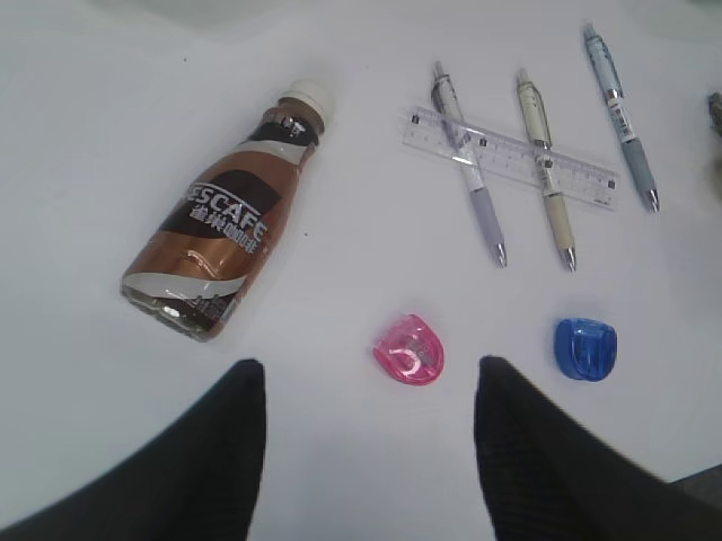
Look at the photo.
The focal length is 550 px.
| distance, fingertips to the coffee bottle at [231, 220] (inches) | 7.3 |
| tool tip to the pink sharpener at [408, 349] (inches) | 8.8 |
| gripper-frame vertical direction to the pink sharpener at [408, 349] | down |
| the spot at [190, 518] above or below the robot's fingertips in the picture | below |
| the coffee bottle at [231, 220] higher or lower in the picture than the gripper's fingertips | higher |
